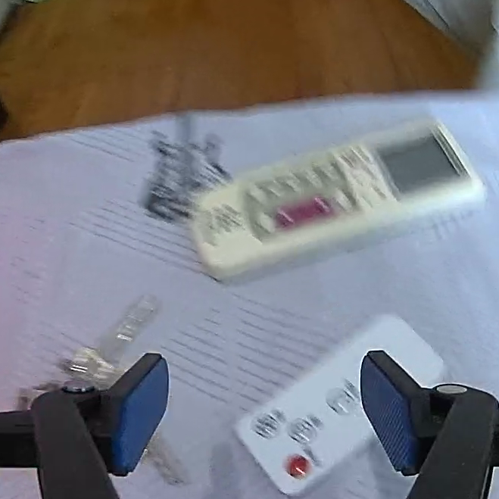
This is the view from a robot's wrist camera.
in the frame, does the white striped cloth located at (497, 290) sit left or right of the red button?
right
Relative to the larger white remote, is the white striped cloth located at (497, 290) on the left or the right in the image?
right
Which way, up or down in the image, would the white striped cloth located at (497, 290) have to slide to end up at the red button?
down
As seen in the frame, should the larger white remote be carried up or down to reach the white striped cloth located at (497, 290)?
down
